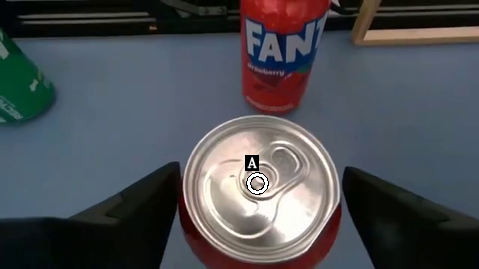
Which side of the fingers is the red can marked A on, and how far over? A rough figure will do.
Looks like 5 millimetres to the left.
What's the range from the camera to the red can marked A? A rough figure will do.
87 millimetres from the camera.
